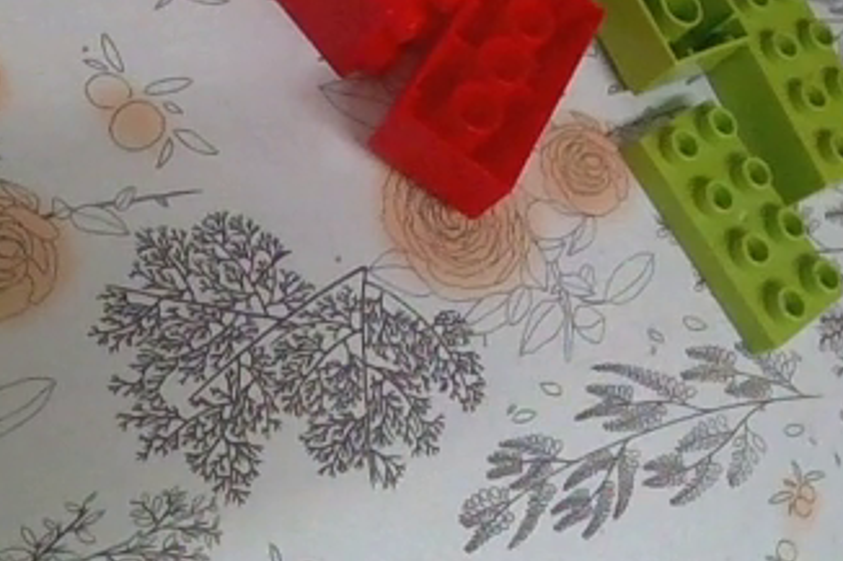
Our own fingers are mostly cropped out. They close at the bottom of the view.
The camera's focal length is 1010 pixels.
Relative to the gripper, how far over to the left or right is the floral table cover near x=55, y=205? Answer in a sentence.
To be in line with the floral table cover near x=55, y=205, the fingertips should slide 0.068 m to the left.
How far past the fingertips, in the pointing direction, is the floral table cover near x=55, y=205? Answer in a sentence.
Depth-wise, along the approach, the floral table cover near x=55, y=205 lies in front of the fingers by 0.116 m.
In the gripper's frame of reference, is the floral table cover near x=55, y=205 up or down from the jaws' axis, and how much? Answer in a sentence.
In the gripper's own frame, the vertical correction needed to align with the floral table cover near x=55, y=205 is 0.024 m down.
